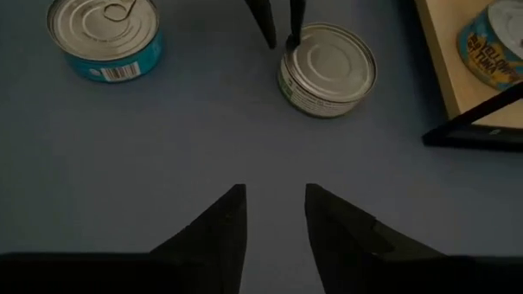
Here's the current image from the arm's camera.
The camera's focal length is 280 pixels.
- the teal pull-tab tin at (104, 32) in-plane gripper correction: Left 12.8 centimeters, up 6.4 centimeters
- the teal pull-tab tin at (104, 32) depth from viewpoint: 22.7 centimeters
